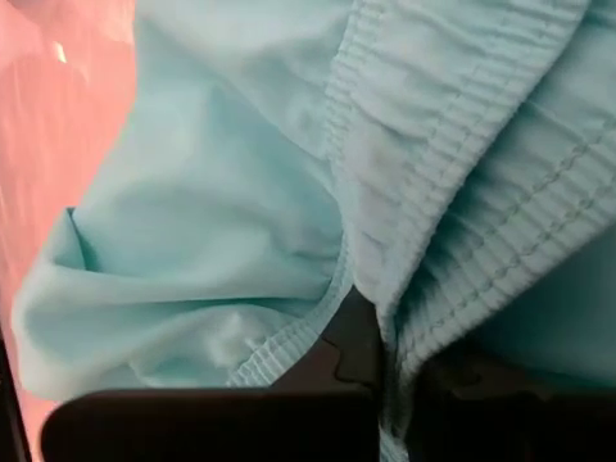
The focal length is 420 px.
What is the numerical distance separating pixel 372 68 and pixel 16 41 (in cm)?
20.1

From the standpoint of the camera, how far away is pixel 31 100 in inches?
8.32

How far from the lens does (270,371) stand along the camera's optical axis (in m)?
0.124

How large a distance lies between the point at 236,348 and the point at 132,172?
0.069 meters

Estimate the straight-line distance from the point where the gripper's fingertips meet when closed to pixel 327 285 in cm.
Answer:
2.0

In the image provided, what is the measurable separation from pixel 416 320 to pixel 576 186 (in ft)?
0.138

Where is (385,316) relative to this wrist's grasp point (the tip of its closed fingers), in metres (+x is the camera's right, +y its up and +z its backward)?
(-0.003, 0.001, 0.022)

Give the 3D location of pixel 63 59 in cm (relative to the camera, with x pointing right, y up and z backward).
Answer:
(-11.0, 7.7, -19.6)

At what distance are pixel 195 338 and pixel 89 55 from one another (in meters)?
0.133

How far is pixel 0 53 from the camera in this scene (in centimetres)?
22.3

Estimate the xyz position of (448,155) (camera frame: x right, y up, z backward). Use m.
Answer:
(0.031, 0.017, -0.089)

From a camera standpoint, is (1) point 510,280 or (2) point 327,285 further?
(2) point 327,285

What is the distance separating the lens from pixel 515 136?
0.278 feet

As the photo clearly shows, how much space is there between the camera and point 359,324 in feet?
0.260

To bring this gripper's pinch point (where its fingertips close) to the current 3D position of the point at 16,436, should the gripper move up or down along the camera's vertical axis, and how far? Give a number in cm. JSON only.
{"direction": "down", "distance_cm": 9.7}

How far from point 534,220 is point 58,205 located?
20.5cm

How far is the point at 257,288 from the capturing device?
127 mm

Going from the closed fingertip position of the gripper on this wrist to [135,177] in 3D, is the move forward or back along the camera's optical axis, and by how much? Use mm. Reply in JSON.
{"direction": "forward", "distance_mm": 37}

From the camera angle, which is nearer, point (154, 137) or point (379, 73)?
point (379, 73)

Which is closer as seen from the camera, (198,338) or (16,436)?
(198,338)

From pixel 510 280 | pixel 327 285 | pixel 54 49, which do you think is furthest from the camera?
pixel 54 49

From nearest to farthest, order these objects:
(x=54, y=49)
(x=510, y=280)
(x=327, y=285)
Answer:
(x=510, y=280) < (x=327, y=285) < (x=54, y=49)

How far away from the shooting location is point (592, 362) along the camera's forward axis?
9.0 cm

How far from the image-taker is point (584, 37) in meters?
0.079

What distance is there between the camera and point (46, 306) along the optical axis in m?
0.154

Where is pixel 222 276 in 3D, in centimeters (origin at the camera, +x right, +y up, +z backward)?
(-2.6, -1.4, -13.0)

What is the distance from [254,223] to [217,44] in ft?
0.183
